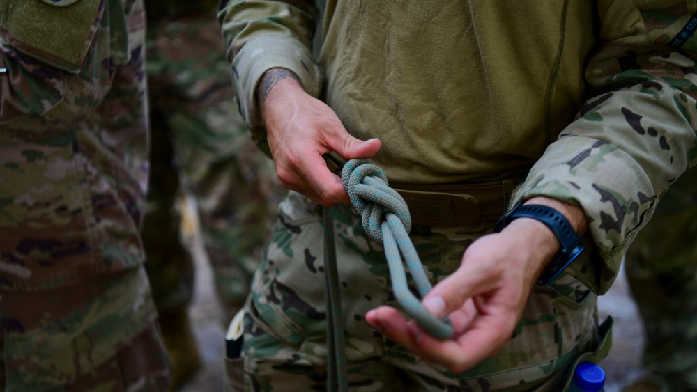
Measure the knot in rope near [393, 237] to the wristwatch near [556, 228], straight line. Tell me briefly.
They're about 0.134 m apart.
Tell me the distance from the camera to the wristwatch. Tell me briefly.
That's 0.772 m.
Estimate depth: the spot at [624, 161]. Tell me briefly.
Depth: 0.806 m.
